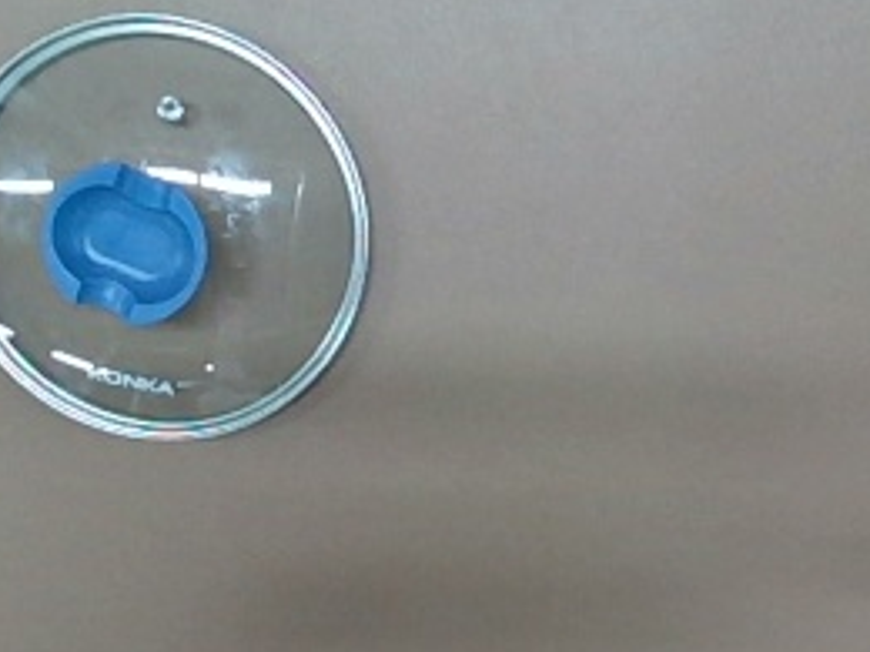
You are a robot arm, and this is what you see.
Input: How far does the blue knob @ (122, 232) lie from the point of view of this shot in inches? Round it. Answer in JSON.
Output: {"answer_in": 19}
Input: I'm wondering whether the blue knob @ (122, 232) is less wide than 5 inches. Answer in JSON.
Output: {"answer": true}
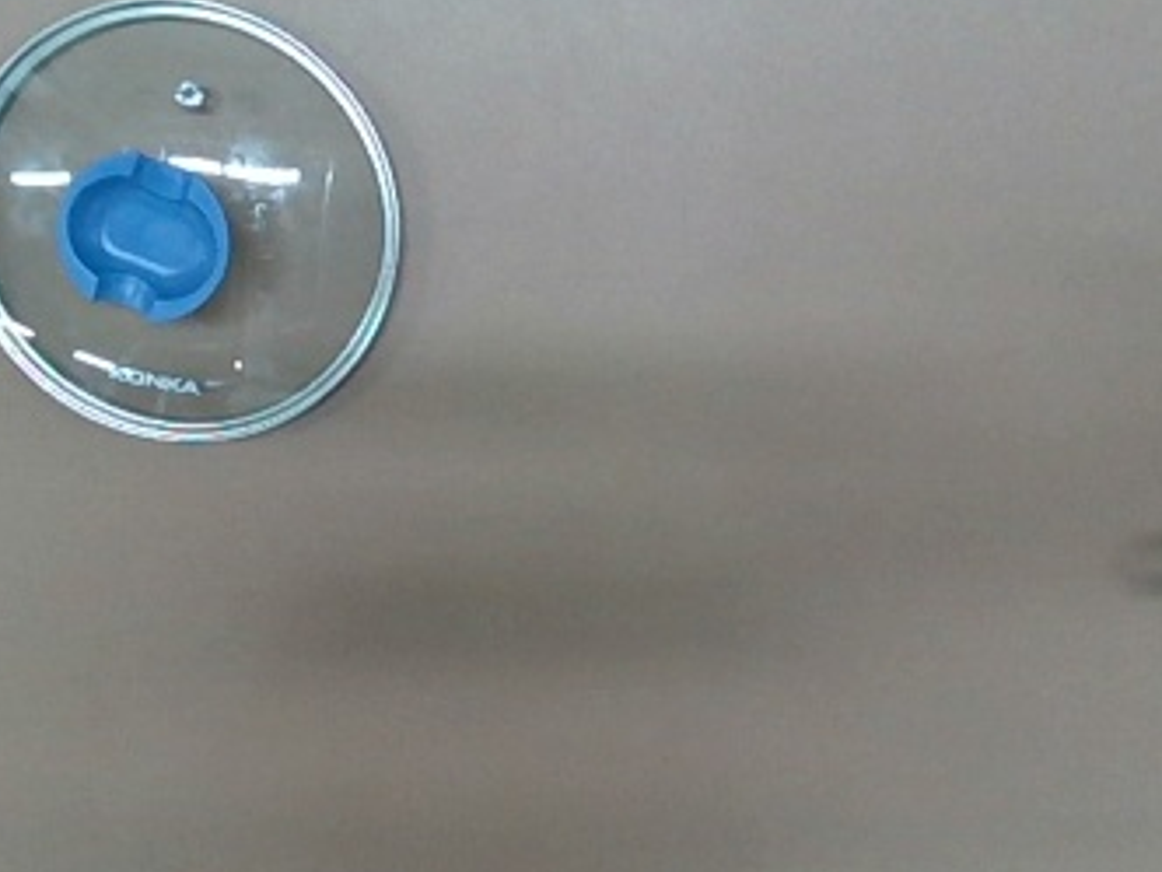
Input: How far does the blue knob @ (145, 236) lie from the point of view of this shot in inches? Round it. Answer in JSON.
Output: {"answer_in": 19}
